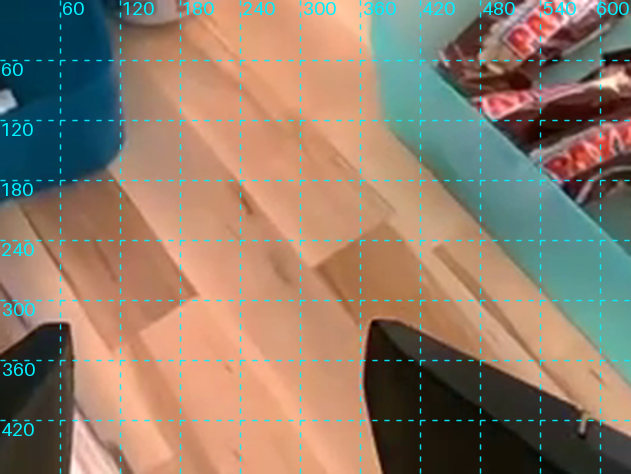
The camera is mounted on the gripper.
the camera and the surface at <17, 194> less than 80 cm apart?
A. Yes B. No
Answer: A
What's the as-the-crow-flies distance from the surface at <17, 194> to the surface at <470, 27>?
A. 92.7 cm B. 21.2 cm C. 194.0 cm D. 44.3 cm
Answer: B
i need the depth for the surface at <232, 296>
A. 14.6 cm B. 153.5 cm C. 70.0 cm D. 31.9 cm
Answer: D
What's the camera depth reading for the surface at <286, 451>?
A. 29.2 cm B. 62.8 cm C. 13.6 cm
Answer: A
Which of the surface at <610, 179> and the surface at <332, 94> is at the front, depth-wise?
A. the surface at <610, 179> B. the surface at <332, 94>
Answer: A
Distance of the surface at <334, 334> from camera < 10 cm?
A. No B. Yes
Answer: A
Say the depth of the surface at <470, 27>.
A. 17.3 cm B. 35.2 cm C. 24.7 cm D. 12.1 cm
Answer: B
